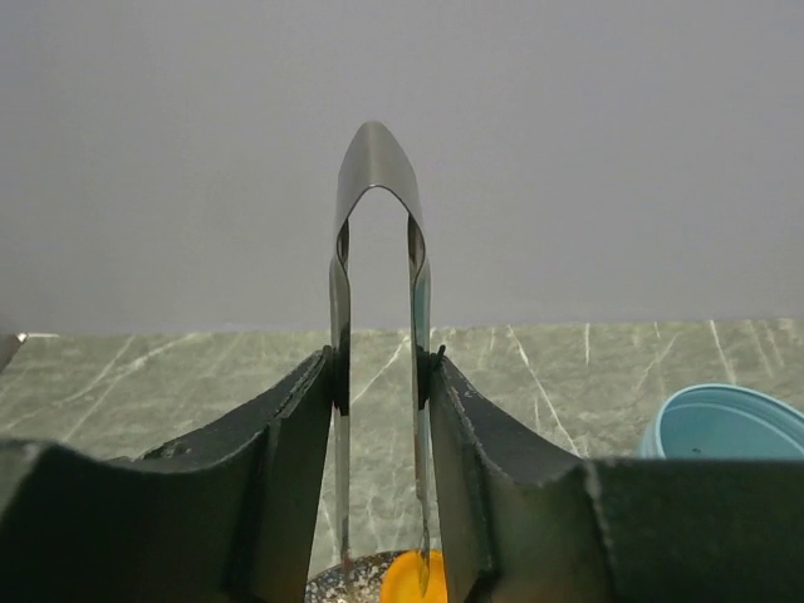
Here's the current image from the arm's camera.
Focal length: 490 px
Q: If the gripper were to line up with the blue cup, would it shift left or right?
A: right
